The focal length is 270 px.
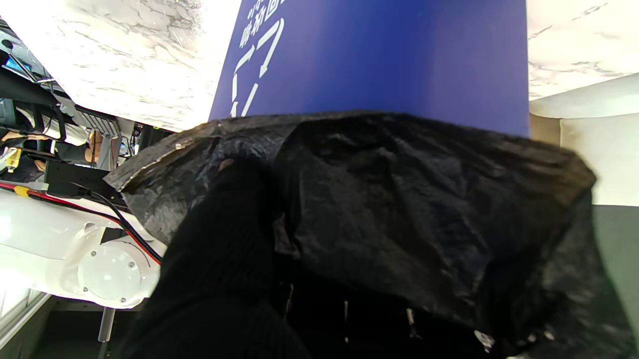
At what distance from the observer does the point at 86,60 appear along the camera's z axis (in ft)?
1.621

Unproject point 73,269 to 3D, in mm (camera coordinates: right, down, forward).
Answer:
(-276, 90, 310)

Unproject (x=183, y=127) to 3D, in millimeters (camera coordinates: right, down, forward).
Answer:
(-401, -196, 841)

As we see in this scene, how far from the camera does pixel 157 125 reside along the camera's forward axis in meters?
0.867

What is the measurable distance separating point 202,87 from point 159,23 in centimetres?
17.5

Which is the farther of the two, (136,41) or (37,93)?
(37,93)

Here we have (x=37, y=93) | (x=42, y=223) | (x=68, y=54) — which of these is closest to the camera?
(x=42, y=223)

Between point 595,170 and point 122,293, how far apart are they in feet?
2.253

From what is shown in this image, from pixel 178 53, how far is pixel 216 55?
6.6cm

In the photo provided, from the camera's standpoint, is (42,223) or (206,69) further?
(206,69)

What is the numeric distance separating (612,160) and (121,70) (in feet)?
2.771

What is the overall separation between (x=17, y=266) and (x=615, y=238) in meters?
0.768

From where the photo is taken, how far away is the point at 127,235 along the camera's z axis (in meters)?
0.336

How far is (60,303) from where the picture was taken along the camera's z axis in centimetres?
452.1

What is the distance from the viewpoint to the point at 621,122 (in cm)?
40.5

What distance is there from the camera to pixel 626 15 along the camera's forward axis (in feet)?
0.786

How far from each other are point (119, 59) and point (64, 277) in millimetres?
376

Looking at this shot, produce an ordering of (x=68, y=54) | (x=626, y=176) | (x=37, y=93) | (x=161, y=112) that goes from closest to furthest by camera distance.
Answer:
(x=626, y=176) < (x=68, y=54) < (x=161, y=112) < (x=37, y=93)

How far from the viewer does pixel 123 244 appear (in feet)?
1.041

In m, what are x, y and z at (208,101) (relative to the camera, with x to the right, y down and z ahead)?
(-0.234, -0.198, 0.606)

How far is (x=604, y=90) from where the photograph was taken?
1.250ft

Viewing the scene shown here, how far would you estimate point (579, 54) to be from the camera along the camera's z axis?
11.68 inches
